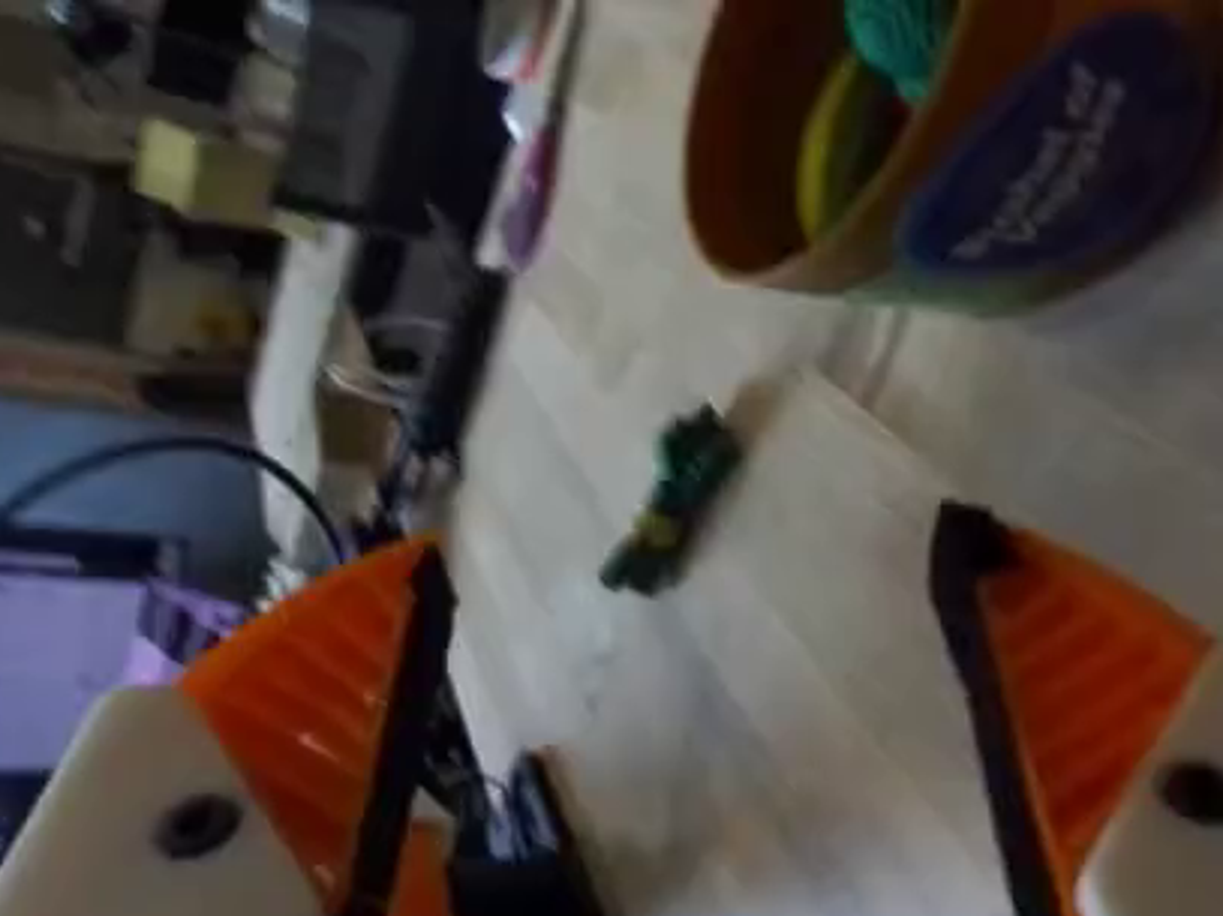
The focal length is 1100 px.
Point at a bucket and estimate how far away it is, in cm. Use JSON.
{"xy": [1035, 169], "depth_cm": 27.9}
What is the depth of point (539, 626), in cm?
64.9
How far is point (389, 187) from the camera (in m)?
1.145
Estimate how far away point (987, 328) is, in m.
0.365
